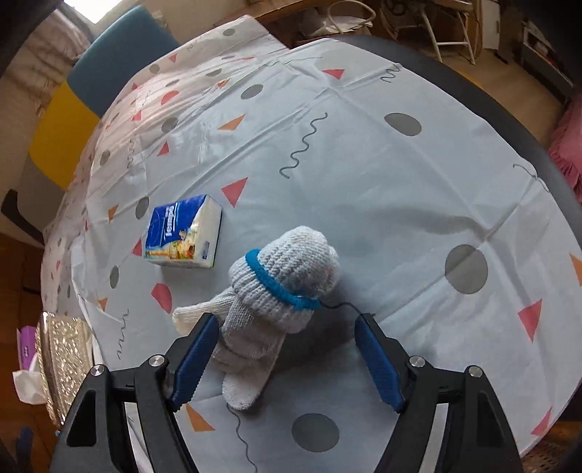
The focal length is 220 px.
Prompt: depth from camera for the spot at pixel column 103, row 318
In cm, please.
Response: 23.2 centimetres

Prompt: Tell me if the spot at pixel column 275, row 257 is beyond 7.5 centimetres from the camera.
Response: yes

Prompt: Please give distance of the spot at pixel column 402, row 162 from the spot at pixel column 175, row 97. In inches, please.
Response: 14.5 inches

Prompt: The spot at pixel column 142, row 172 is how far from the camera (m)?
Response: 0.260 metres

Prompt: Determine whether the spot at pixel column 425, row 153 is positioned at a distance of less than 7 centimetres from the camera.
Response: no

